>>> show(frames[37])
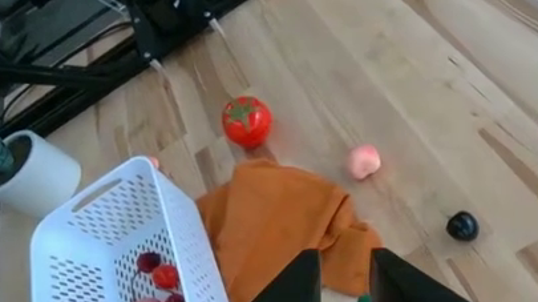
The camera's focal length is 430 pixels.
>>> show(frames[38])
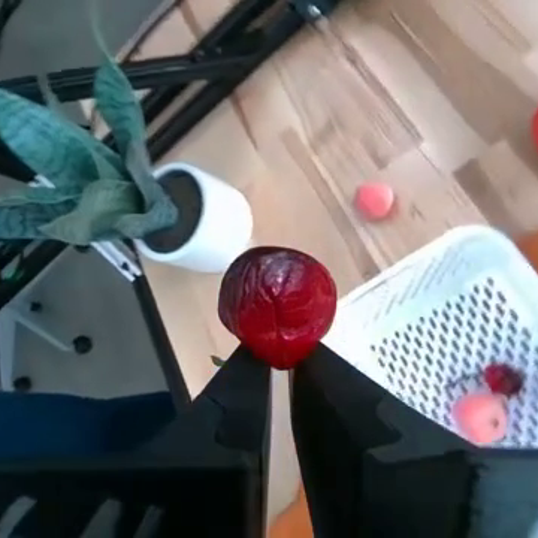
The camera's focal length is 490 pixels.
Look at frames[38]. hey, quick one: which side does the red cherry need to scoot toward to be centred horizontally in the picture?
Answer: left
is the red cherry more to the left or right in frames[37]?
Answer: left
